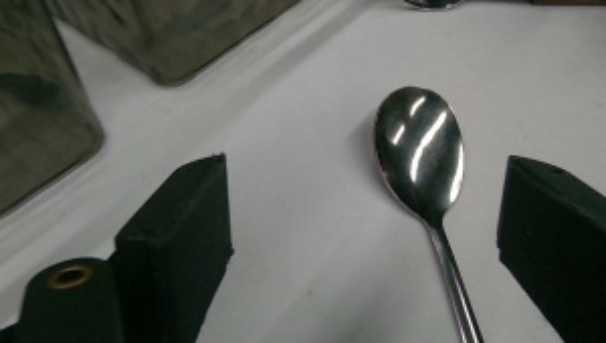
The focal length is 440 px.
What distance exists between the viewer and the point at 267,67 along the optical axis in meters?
0.200

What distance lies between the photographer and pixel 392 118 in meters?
0.161

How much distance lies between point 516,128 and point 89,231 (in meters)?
0.173

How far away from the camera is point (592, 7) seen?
24.5cm

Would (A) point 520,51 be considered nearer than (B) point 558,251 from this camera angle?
No

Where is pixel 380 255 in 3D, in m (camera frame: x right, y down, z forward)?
(0.027, 0.029, 0.150)

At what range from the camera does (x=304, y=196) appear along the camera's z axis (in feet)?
0.531

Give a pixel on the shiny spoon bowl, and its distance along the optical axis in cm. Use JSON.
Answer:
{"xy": [421, 150], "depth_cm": 15.9}

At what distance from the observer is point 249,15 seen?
201 mm

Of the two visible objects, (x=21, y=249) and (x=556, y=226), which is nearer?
(x=556, y=226)

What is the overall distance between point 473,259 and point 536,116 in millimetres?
83

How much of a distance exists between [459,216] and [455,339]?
45 mm

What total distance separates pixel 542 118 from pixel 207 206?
0.551ft

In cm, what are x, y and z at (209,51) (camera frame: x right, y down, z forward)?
(-4.1, -5.2, 19.1)

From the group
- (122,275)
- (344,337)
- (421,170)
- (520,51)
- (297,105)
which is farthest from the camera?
(520,51)

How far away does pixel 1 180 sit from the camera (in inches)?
5.60

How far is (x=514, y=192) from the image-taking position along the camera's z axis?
0.290ft

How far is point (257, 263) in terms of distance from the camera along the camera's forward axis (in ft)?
0.482
